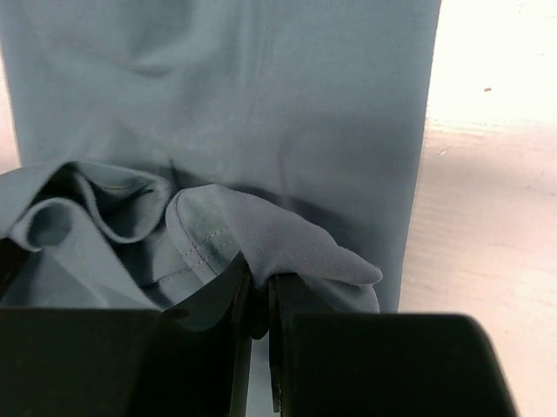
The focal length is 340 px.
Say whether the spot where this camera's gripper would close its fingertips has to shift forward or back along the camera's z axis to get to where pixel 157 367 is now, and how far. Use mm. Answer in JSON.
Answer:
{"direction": "back", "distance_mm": 113}

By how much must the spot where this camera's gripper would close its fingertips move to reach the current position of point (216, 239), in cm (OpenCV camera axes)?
(-2.2, -0.5, 0.4)

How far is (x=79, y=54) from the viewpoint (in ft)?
0.621

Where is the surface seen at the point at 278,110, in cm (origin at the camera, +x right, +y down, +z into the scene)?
(0.0, -5.1, 16.9)

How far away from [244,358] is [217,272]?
68 millimetres

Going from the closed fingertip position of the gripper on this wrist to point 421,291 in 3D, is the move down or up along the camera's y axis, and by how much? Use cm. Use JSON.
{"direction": "down", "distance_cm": 2.6}

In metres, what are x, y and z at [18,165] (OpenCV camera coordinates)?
(-0.181, -0.034, 0.234)

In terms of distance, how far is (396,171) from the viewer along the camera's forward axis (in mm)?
167

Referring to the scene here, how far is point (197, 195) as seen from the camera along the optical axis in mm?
148

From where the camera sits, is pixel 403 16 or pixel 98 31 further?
pixel 98 31

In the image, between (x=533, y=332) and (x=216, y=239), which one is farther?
(x=533, y=332)

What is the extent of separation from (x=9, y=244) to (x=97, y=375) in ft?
0.586

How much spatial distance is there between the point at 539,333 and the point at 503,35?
0.148 meters

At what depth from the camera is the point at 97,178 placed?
6.62 inches

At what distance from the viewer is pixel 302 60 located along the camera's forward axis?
0.528 feet

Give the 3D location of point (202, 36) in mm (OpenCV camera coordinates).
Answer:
(-38, -88, 167)

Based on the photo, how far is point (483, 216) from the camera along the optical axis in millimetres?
168

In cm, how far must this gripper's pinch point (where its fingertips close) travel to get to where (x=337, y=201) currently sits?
5.1

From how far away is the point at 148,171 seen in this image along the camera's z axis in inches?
7.94

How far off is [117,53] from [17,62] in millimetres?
77

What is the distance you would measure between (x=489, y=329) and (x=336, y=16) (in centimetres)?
17.7

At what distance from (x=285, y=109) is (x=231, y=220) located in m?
0.070

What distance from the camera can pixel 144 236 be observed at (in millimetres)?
179

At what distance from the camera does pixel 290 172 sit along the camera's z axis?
177mm
